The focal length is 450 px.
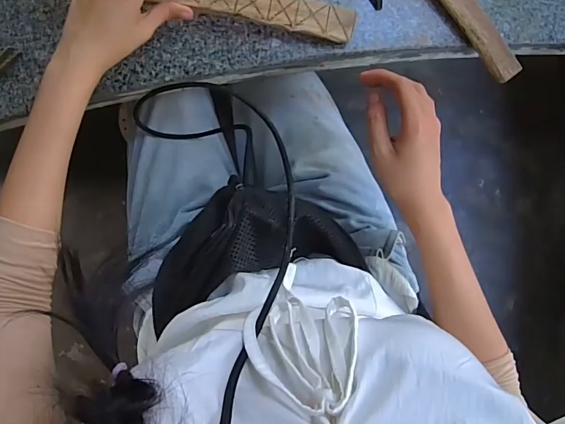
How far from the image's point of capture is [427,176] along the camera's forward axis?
37.8 centimetres

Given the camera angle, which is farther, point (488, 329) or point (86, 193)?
point (86, 193)

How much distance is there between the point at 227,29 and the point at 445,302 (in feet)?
1.090

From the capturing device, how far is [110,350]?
0.233 metres

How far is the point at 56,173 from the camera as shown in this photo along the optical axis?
32.8 cm

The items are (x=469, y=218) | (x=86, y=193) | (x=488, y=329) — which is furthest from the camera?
(x=469, y=218)

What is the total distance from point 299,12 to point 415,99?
13.5cm

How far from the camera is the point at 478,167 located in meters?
1.055

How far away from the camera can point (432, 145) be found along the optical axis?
0.379m

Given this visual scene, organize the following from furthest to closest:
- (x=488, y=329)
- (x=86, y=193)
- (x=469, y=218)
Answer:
(x=469, y=218), (x=86, y=193), (x=488, y=329)

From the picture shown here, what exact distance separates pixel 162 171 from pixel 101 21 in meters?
0.222

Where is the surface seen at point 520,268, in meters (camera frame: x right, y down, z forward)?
(0.658, 0.157, 1.100)

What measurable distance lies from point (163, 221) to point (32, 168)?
0.196 meters

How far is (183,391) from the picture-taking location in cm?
21.8

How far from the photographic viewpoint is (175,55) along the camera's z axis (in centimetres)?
41.0

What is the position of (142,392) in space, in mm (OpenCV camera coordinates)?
(-69, 92, 206)

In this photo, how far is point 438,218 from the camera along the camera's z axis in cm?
38.5

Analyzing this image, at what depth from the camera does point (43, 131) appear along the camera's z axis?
0.314 m

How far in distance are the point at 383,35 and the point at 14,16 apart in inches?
15.67

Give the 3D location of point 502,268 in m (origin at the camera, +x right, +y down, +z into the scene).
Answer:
(0.593, 0.152, 1.089)

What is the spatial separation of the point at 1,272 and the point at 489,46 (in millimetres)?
501

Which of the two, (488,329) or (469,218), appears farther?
(469,218)
